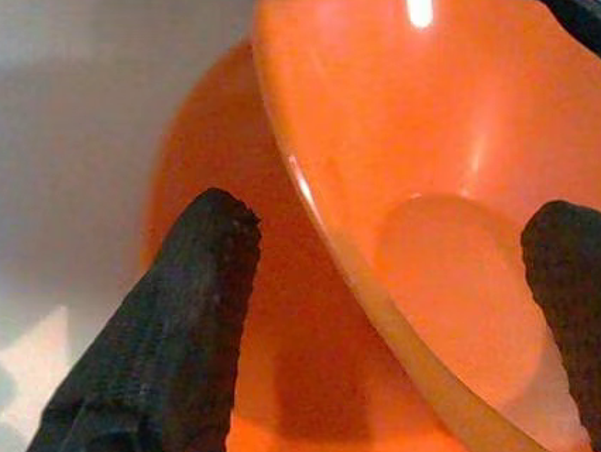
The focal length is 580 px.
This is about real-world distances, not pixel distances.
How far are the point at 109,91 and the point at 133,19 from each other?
1.62 inches

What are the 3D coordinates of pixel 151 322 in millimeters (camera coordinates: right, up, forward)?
(-17, -11, 67)

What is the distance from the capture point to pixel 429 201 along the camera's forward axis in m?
0.192

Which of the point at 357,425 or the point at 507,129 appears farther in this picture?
the point at 507,129

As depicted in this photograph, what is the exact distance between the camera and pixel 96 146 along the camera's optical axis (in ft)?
0.529

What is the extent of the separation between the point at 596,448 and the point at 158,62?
0.551 feet

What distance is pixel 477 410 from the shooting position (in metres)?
0.081

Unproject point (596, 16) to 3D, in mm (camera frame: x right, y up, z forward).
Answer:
(199, 141, 360)

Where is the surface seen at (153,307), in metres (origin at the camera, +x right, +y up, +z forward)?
(-0.017, -0.010, 0.069)

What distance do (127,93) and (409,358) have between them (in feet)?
0.431

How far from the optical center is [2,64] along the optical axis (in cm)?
16.6

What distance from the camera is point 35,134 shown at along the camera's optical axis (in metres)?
0.156

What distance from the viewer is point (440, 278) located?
0.173 m

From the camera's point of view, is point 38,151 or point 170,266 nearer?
point 170,266

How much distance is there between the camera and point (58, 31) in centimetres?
18.3

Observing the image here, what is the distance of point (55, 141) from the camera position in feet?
0.516

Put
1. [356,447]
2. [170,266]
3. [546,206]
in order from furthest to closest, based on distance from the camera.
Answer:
1. [356,447]
2. [546,206]
3. [170,266]

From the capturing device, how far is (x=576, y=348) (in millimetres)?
85

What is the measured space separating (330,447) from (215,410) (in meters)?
0.059

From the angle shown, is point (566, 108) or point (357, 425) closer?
point (357, 425)

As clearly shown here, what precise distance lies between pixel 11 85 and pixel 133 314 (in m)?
0.123

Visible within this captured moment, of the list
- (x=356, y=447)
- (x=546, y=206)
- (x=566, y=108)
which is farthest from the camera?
(x=566, y=108)

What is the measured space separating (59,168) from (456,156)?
125 millimetres
